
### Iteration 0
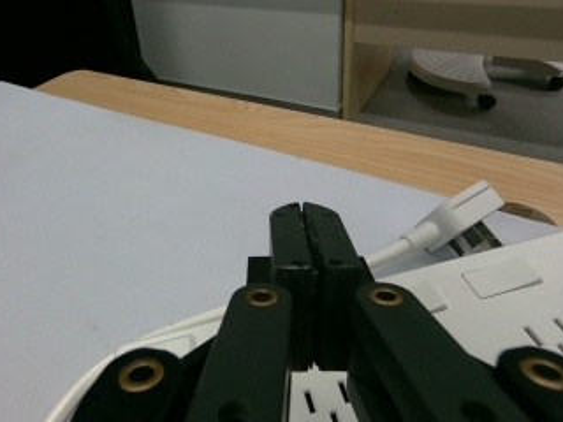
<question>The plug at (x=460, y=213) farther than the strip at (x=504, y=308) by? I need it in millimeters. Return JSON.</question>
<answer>{"value_mm": 30}</answer>
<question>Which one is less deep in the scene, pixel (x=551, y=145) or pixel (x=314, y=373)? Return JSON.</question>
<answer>{"value": "pixel (x=314, y=373)"}</answer>
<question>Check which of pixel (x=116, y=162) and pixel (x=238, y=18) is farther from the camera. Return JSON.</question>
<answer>{"value": "pixel (x=238, y=18)"}</answer>
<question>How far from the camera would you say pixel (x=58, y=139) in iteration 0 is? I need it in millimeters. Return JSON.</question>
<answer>{"value_mm": 330}</answer>

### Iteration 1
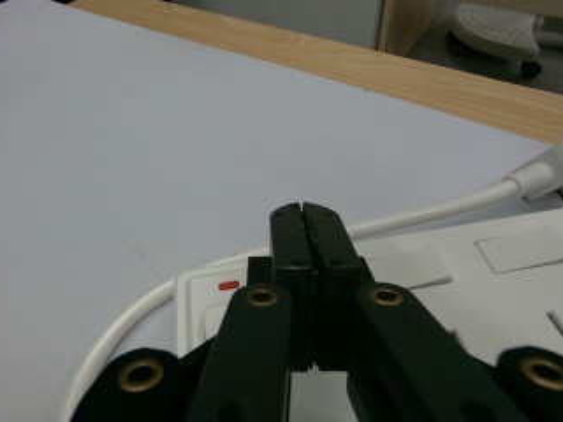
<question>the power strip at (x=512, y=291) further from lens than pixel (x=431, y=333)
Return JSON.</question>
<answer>{"value": true}</answer>
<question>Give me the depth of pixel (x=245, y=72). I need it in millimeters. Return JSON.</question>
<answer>{"value_mm": 271}</answer>
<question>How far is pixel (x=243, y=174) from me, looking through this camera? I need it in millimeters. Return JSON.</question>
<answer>{"value_mm": 200}</answer>
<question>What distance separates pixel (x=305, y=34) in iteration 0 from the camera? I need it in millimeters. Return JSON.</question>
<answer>{"value_mm": 1270}</answer>

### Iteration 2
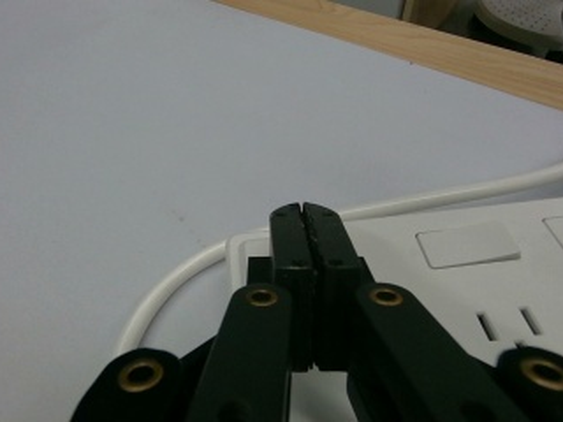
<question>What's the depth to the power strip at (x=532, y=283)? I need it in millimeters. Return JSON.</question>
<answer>{"value_mm": 114}</answer>

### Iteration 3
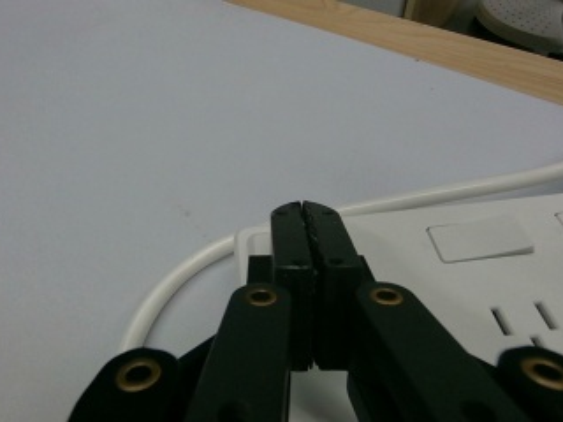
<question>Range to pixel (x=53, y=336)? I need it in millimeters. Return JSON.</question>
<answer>{"value_mm": 126}</answer>

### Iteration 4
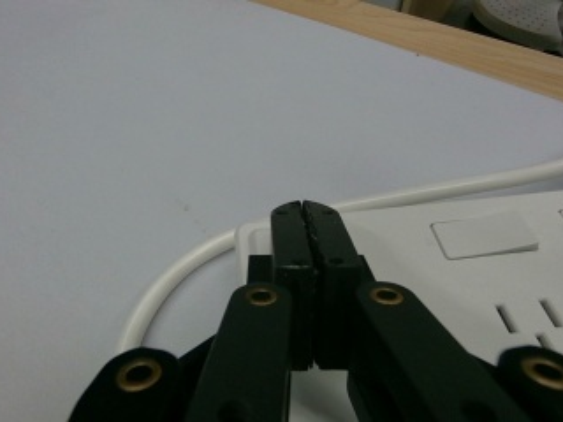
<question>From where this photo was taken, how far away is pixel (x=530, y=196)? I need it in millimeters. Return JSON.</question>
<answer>{"value_mm": 129}</answer>
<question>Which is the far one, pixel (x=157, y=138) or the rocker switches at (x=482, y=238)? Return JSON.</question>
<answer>{"value": "pixel (x=157, y=138)"}</answer>
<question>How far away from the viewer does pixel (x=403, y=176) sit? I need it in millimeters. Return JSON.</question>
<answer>{"value_mm": 171}</answer>
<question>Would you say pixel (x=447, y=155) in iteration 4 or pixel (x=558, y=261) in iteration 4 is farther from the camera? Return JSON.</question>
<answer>{"value": "pixel (x=447, y=155) in iteration 4"}</answer>
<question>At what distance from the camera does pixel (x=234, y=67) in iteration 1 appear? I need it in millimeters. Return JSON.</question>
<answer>{"value_mm": 277}</answer>
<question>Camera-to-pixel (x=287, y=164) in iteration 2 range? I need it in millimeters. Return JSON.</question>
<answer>{"value_mm": 184}</answer>
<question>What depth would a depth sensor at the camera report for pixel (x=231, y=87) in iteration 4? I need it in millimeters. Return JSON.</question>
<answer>{"value_mm": 214}</answer>
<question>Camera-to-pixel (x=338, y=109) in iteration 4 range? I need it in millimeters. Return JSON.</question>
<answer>{"value_mm": 202}</answer>
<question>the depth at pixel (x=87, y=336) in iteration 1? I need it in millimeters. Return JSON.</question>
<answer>{"value_mm": 142}</answer>
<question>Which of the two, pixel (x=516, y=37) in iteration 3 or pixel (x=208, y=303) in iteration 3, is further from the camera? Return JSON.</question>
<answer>{"value": "pixel (x=516, y=37) in iteration 3"}</answer>
